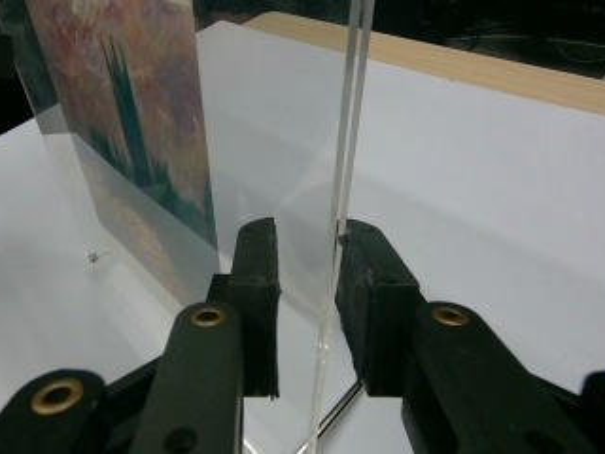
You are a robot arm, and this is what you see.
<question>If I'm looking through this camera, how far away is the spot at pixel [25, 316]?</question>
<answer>Roughly 0.303 meters</answer>
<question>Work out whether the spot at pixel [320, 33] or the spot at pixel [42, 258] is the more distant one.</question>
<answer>The spot at pixel [42, 258]</answer>
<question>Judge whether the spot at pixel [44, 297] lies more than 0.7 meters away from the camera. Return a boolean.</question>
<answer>False</answer>
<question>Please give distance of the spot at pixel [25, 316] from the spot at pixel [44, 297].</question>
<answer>Roughly 0.019 meters</answer>
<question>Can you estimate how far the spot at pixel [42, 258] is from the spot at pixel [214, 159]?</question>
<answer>Roughly 0.321 meters</answer>
